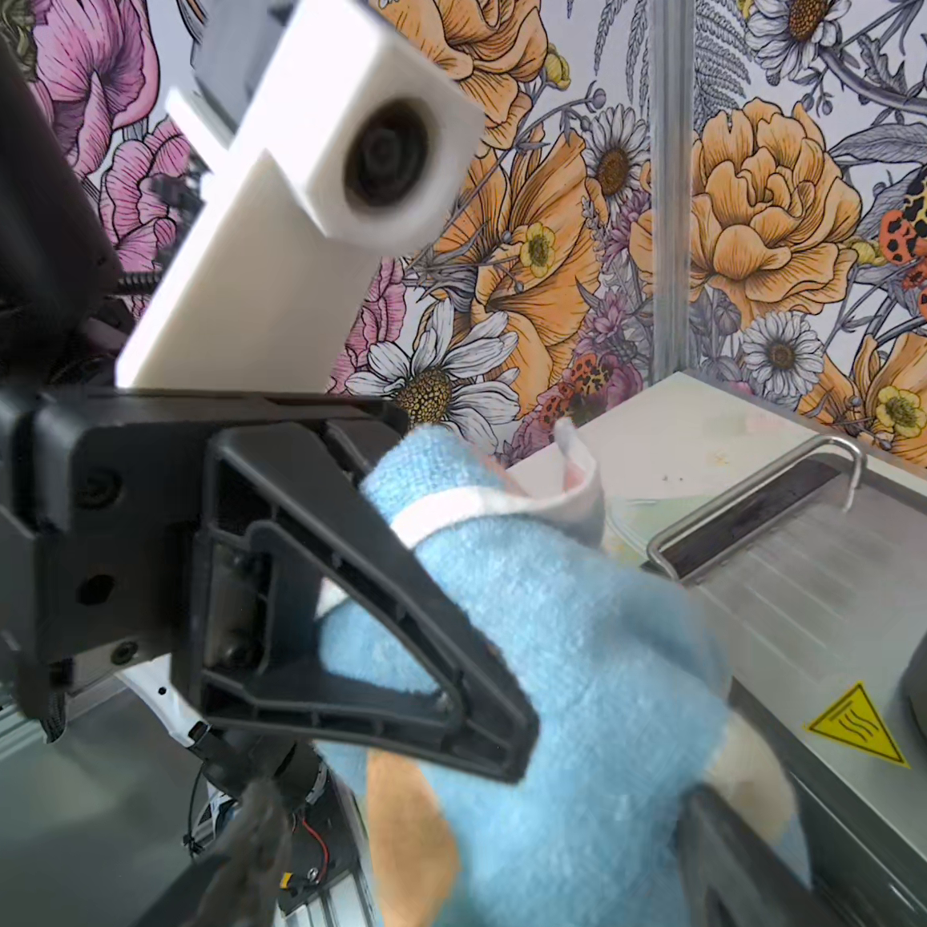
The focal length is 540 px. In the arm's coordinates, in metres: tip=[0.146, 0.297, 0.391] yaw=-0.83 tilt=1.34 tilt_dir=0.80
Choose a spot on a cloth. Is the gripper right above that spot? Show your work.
Cloth: pixel (532, 869)
Going straight down, the gripper lands at: (492, 821)
Gap right in the image: about 0.007 m
Gap up in the image: about -0.007 m
Image right, in the arm's axes = (cos(yaw), sin(yaw)) = (cos(-0.83), sin(-0.83)) = (0.675, -0.738)
Image up, in the arm's axes = (-sin(yaw), cos(yaw)) = (0.738, 0.675)
Move = gap right * image right + gap up * image up = 0.007 * (0.675, -0.738) + (-0.007) * (0.738, 0.675) = (0.000, -0.010) m
New position = tip + move = (0.146, 0.297) + (0.000, -0.010) = (0.146, 0.287) m
Distance to move = sqrt(0.000^2 + (-0.010)^2) = 0.010 m
Lined up (within 0.02 m)? 0.010 < 0.02, so yes
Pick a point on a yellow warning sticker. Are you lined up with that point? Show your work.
Yellow warning sticker: pixel (852, 726)
Going straight down, the gripper lands at: (492, 821)
Gap right in the image: about 0.116 m
Gap up in the image: about 0.066 m
Image right, in the arm's axes = (cos(yaw), sin(yaw)) = (cos(-0.83), sin(-0.83)) = (0.675, -0.738)
Image up, in the arm's axes = (-sin(yaw), cos(yaw)) = (0.738, 0.675)
Move = gap right * image right + gap up * image up = 0.116 * (0.675, -0.738) + 0.066 * (0.738, 0.675) = (0.127, -0.041) m
New position = tip + move = (0.146, 0.297) + (0.127, -0.041) = (0.273, 0.256) m
Distance to move = sqrt(0.127^2 + (-0.041)^2) = 0.133 m
Lined up (within 0.02 m)? 0.133 >= 0.02, so no
